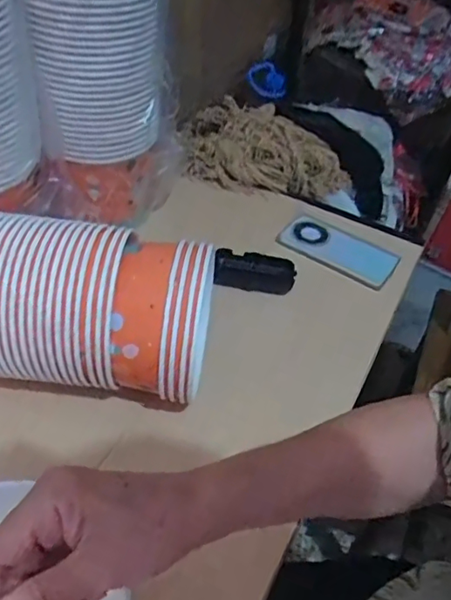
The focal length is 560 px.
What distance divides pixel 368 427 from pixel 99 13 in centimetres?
46.4

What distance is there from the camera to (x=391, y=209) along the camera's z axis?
4.002 ft

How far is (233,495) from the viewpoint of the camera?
32.9cm

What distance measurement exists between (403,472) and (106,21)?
49.7cm

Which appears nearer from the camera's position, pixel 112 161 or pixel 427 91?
pixel 112 161

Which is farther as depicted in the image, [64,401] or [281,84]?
[281,84]

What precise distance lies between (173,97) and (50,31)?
165mm

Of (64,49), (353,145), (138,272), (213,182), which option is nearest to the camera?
(138,272)

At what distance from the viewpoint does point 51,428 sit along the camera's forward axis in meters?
0.57

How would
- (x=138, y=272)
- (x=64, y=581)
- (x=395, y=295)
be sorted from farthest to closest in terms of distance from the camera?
(x=395, y=295) > (x=138, y=272) > (x=64, y=581)

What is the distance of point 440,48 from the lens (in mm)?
1534

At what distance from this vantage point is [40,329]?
531 millimetres

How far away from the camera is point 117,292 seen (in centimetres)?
51.4

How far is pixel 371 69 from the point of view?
142.1 cm

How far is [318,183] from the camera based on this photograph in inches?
36.03

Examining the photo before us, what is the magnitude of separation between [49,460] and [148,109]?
405mm

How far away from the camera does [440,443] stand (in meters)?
0.39

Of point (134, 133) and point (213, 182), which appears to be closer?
point (134, 133)

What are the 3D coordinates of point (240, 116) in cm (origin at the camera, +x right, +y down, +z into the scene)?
(2.4, -29.6, 90.6)

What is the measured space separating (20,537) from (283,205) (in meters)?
0.68

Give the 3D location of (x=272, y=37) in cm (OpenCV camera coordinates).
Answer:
(13.2, -73.7, 158.7)

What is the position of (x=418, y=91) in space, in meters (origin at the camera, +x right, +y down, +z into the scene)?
(0.512, -0.555, 1.495)

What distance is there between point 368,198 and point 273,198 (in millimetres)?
298
